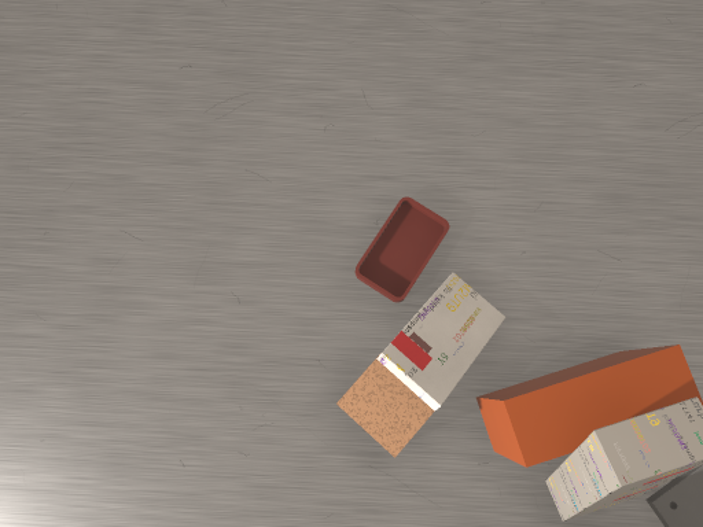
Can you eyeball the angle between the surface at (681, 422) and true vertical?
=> 71 deg.
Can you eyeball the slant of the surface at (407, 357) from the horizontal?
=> 29 deg.
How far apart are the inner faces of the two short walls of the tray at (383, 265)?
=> 7cm.
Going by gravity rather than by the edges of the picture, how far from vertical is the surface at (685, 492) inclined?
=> 90 deg.
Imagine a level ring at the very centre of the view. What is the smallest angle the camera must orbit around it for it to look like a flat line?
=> 79 deg.
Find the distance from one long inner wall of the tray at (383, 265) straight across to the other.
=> 4cm.
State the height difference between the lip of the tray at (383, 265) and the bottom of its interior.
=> 1cm.
